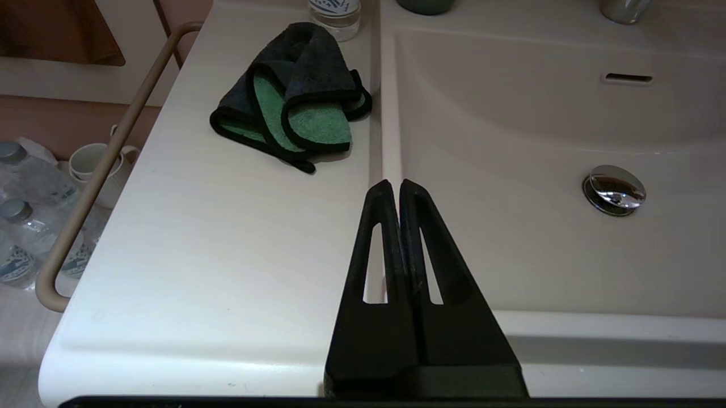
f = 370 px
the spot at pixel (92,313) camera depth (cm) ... 25.9
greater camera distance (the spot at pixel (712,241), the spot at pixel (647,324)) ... spot at pixel (712,241)
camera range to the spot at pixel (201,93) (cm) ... 39.0
